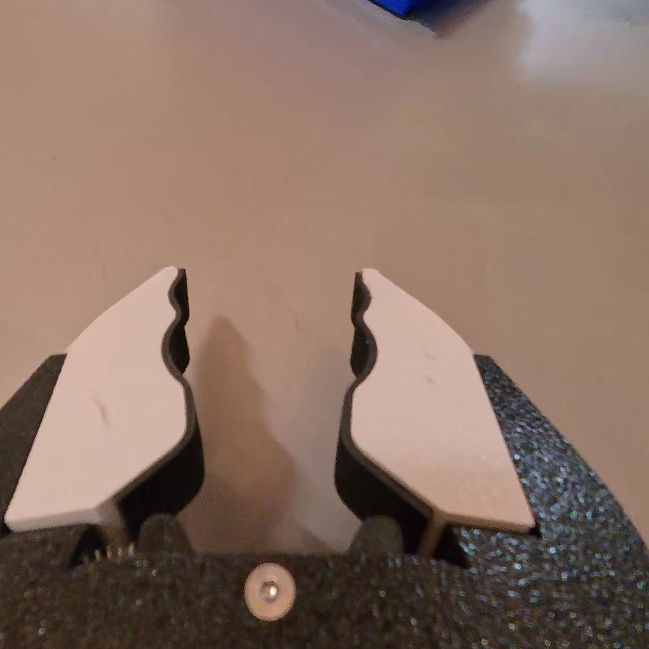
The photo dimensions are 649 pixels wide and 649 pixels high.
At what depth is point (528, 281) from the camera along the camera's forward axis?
0.203 m

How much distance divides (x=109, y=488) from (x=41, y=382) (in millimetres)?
31

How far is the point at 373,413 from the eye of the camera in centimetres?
7.9

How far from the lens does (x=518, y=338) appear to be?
190 mm

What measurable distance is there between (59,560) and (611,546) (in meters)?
0.075

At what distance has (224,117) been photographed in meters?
0.213

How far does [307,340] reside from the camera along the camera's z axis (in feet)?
0.570

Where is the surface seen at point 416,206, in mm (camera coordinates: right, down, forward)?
(43, -59, 210)

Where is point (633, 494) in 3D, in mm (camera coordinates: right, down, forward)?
(111, 61, 172)

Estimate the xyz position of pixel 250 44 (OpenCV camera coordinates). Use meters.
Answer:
(-0.046, -0.169, 0.238)

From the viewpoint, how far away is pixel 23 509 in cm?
5.7

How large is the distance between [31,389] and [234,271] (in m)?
0.112

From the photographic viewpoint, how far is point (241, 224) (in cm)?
19.0

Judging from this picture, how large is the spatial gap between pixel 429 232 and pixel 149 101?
0.535 feet

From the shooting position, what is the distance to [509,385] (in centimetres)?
8.9

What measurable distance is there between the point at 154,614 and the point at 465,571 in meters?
0.038

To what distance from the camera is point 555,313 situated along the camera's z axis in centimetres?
19.8
